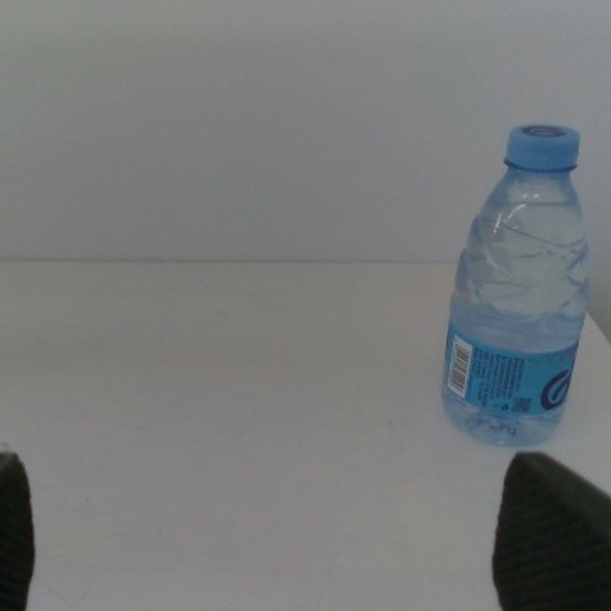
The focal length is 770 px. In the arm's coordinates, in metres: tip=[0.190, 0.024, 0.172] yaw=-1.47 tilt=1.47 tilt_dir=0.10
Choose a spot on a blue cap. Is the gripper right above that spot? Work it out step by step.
Blue cap: at (542, 145)
Where the gripper would land: below the image
Offset right in the image ≈ 0.135 m
Offset up in the image ≈ 0.255 m
Image right, in the arm's axes = (cos(yaw), sin(yaw)) = (cos(-1.47), sin(-1.47)) = (0.101, -0.995)
Image up, in the arm's axes = (-sin(yaw), cos(yaw)) = (0.995, 0.101)
Move = offset right × image right + offset up × image up = 0.135 × (0.101, -0.995) + 0.255 × (0.995, 0.101) = (0.267, -0.109) m
Target = tip + move = (0.190, 0.024) + (0.267, -0.109) = (0.457, -0.085) m
Distance to move = √(0.267² + (-0.109)²) = 0.288 m
Lined up (within 0.02 m)? 0.288 ≥ 0.02, so no
